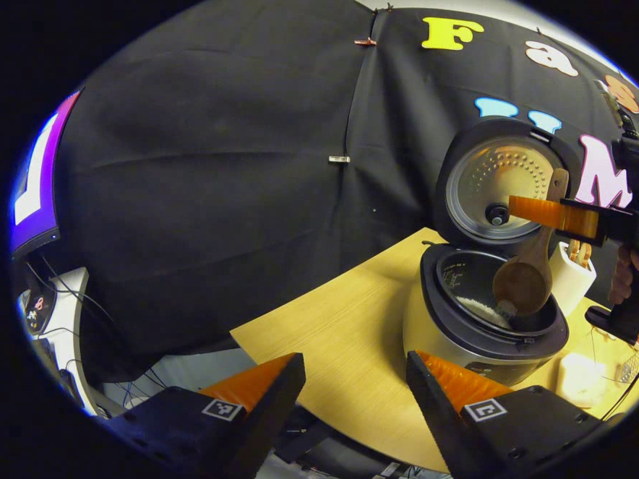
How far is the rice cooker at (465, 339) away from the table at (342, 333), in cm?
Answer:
22.3
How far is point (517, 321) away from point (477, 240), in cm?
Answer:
18.1
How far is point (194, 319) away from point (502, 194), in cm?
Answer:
96.1
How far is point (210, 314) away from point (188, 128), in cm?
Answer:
70.1
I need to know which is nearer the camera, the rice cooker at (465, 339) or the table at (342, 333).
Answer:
rice cooker
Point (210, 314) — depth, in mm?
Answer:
754
